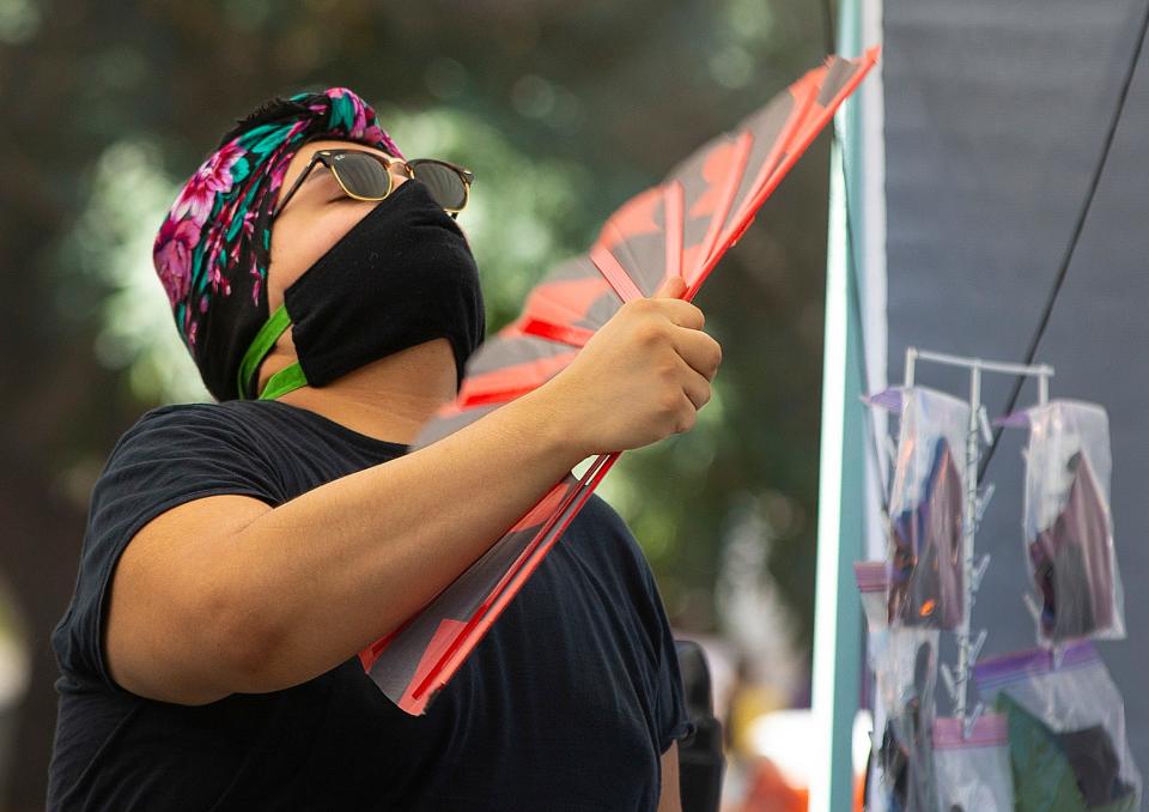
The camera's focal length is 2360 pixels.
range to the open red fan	1.61 m
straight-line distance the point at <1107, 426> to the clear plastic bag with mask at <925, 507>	0.15 m
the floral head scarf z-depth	1.86 m
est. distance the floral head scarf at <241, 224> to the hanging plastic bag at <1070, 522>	0.68 m
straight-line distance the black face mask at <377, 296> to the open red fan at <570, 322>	0.24 m
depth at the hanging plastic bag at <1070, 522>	1.76 m
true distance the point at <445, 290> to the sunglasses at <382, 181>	0.11 m
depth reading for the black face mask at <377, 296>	1.79 m
